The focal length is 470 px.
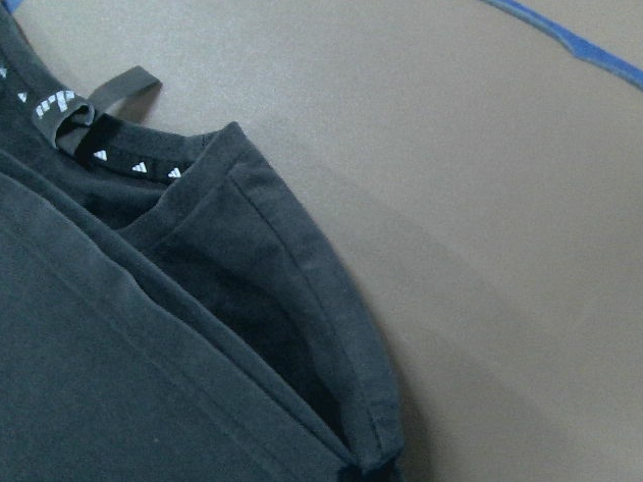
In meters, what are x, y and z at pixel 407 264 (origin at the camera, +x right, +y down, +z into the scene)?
(0.036, 0.010, 0.200)

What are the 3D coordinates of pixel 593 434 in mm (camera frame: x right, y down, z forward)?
(104, 74, 178)

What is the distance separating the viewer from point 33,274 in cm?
21.0

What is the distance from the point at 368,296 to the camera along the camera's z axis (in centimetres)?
20.0

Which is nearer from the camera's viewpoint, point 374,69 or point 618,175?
point 618,175

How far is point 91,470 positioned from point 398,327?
0.453ft

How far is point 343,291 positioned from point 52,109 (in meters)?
0.162

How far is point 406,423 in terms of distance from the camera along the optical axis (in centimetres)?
18.9

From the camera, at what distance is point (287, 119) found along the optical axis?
22.0 cm

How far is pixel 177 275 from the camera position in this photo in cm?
20.8

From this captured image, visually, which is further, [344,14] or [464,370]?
[344,14]

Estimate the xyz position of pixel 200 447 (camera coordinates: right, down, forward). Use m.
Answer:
(-0.048, 0.082, 0.187)

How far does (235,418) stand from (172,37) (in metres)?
0.184

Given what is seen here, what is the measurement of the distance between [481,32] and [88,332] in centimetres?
21.8

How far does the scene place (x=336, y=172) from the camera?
0.212 metres

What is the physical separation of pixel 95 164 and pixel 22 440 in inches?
4.89

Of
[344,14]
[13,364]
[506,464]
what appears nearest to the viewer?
[506,464]

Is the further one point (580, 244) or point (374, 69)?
point (374, 69)

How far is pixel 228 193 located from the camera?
0.660 feet

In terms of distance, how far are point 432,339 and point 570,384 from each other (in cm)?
5.5

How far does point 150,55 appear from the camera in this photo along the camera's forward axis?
0.237 m

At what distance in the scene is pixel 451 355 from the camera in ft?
0.625

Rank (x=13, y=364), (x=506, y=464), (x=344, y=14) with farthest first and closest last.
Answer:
(x=344, y=14) → (x=13, y=364) → (x=506, y=464)
